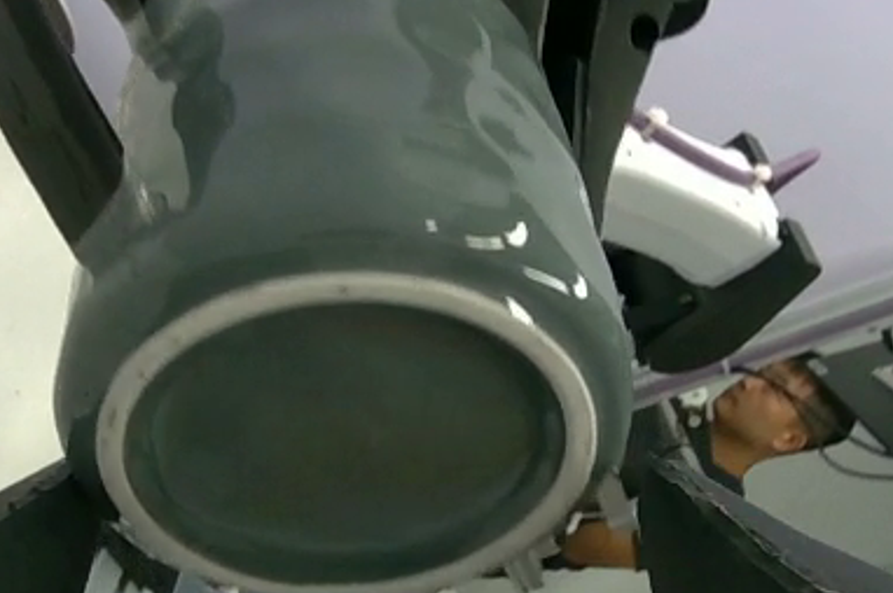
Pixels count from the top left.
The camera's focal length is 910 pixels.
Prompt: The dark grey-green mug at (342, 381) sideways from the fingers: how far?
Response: 1 millimetre to the left

